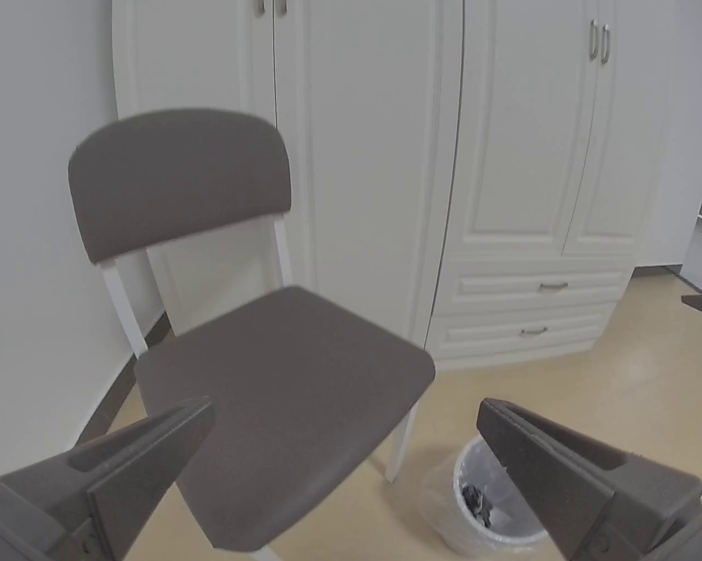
The spot at x=332, y=69 — depth in centimeters?

50.0 cm.

Estimate depth: the spot at x=495, y=348. Use centimeters.

93.1 cm.

100 cm: is the spot at x=486, y=495 farther than that from the camera? Answer yes or no.

No.

whats closer to the camera the spot at x=491, y=338 or the spot at x=212, y=145

The spot at x=212, y=145.

please estimate depth for the spot at x=191, y=179
Use centimeters.

40.7 cm.

From where this photo was taken, how far away is the spot at x=370, y=120 in centimeters?

55.9 cm.

Using depth, how far is the spot at x=212, y=145 from the spot at x=370, y=120 in centimeters?

32.9 cm.

